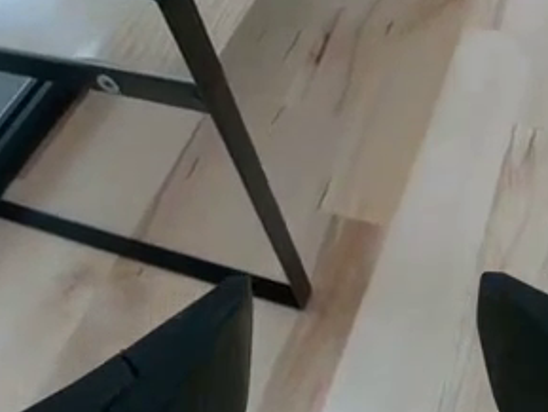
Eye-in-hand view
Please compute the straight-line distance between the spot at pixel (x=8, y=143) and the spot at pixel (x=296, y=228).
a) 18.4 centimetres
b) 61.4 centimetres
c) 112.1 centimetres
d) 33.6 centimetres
a
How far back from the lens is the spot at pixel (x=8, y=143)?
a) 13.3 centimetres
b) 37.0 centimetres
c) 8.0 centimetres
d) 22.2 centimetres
b
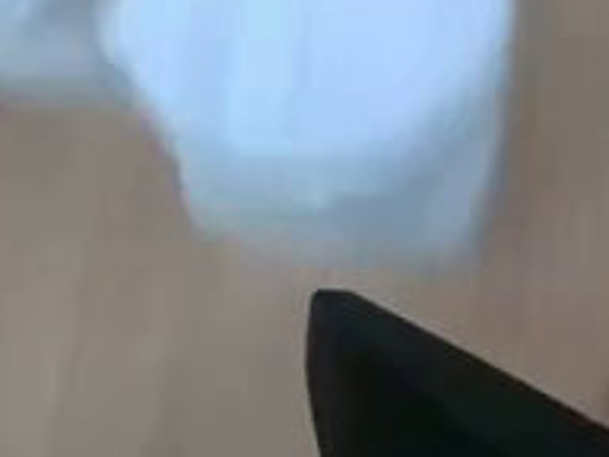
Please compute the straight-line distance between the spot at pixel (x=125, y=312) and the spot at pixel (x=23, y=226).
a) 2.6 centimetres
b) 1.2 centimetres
a
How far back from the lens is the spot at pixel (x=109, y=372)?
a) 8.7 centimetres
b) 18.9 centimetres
b
